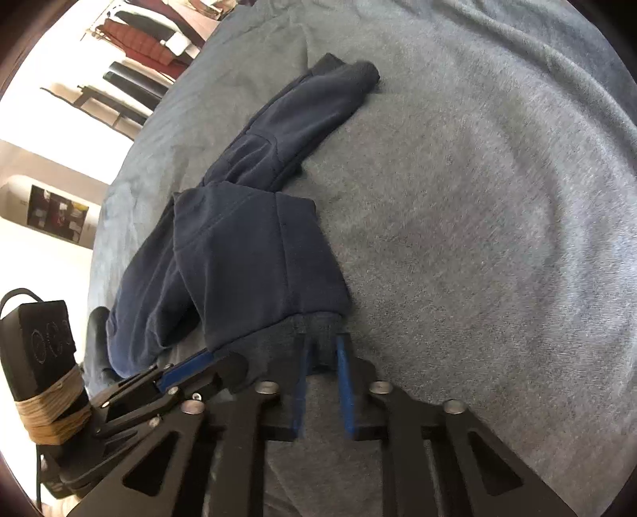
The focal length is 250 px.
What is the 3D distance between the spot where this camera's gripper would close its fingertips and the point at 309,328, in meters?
0.015

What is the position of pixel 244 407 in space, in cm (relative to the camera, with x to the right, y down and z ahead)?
(-2.4, 4.1, 6.4)

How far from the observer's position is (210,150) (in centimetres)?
26.9

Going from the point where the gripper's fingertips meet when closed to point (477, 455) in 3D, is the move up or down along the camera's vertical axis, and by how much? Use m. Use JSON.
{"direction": "down", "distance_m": 0.017}

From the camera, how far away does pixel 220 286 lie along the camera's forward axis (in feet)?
0.459

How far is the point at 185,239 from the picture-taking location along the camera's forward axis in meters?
0.159

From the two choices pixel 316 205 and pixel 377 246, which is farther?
pixel 316 205

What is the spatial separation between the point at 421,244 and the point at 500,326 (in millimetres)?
52

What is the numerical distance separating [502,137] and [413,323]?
10.7 centimetres

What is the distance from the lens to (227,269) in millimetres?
141

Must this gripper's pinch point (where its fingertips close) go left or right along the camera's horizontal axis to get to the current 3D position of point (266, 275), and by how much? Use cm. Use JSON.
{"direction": "left", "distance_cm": 3.2}

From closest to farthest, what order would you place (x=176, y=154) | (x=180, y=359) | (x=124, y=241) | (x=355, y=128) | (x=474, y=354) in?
(x=474, y=354) → (x=355, y=128) → (x=180, y=359) → (x=176, y=154) → (x=124, y=241)

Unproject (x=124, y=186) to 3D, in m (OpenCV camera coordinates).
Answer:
(-0.708, -0.310, 0.631)

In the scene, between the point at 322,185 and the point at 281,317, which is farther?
the point at 322,185

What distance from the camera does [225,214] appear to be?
0.493ft

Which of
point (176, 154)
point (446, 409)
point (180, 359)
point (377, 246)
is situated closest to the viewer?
point (446, 409)

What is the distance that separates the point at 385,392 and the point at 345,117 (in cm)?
16.7

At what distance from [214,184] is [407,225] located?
14.8 cm

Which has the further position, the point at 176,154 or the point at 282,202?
the point at 176,154

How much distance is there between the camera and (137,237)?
13.91 inches

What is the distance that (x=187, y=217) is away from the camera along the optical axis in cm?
17.1

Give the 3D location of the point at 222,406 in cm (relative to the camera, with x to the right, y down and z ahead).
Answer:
(-3.3, 4.4, 6.8)

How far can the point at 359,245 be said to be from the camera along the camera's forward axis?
0.125 m

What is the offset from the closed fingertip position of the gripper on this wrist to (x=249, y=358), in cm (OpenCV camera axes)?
(-4.3, 1.2, 0.3)

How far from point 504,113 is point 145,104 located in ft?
6.089

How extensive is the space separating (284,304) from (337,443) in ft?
0.257

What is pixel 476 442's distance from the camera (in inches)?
1.93
